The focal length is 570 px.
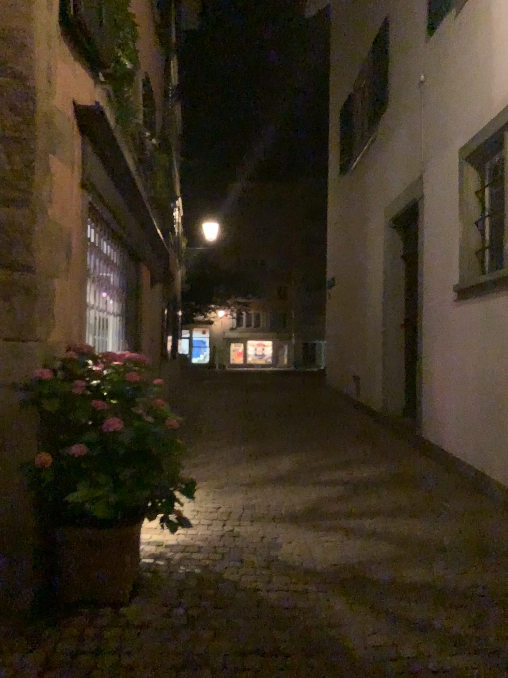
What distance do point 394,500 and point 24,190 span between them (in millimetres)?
3620

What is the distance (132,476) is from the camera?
2.94 metres

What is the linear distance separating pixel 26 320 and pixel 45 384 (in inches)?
13.5

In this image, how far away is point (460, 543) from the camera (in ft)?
12.4

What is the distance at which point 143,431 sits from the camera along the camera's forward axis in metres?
3.05

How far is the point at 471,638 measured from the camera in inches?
106

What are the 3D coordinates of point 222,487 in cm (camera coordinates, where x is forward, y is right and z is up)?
(499, -27, -137)

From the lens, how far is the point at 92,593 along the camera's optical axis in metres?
2.93

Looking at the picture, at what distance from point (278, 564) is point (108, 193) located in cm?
277

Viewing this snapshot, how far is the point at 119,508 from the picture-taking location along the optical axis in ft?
9.18

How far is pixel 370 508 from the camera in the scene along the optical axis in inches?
177

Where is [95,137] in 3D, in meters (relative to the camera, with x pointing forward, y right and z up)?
(3.69, -1.03, 1.26)

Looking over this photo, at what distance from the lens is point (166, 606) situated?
9.50 feet

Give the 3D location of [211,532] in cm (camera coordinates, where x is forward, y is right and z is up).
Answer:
(395, -29, -140)

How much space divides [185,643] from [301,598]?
740mm

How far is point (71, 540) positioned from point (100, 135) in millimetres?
2502

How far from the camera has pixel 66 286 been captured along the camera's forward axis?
3320 millimetres

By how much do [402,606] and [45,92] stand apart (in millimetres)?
3289
